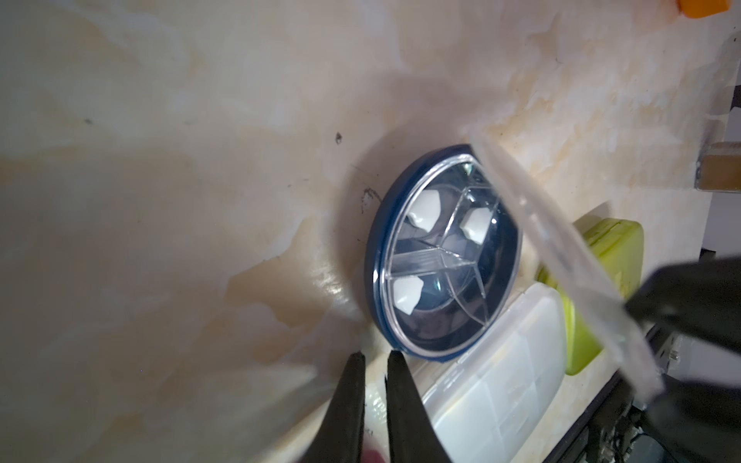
(1) Is the gripper's aim off the round navy pillbox by no more than 3 centimetres? True or false?
Solution: False
(2) What's the approach-axis offset to the round navy pillbox from the fingertips (centimeters)? Just the number.
Solution: 2.4
